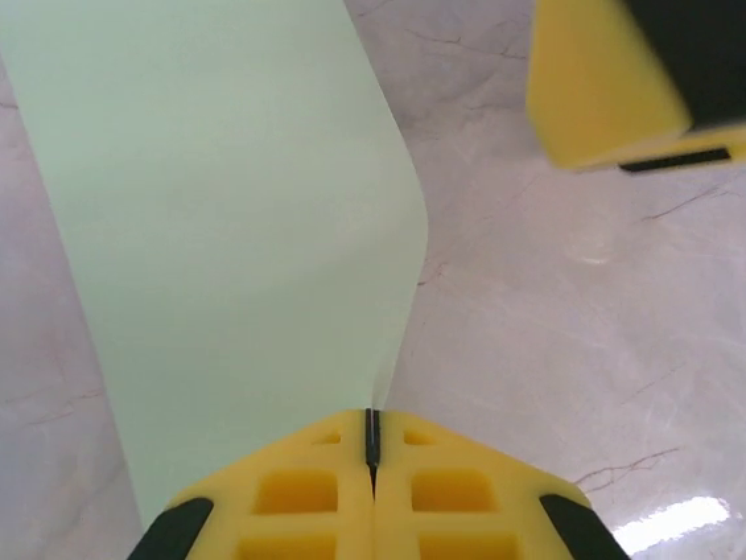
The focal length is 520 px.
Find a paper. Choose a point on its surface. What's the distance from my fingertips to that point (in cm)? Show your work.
Where the fingertips would meet: pixel (374, 440), depth: about 9.3 cm
Paper: pixel (223, 157), depth: about 14.8 cm
Forward = object depth - fingertip depth = 14.8 - 9.3 = 5.5 cm
Right of the fingertips: about -4.3 cm
Down from the fingertips: about -6.0 cm
Distance = sqrt(forward^2 + right^2 + down^2) = sqrt(5.5^2 + (-4.3)^2 + (-6.0)^2) = 9.2 cm
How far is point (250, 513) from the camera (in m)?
0.061
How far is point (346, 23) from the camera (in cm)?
15.9
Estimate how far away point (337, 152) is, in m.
0.150
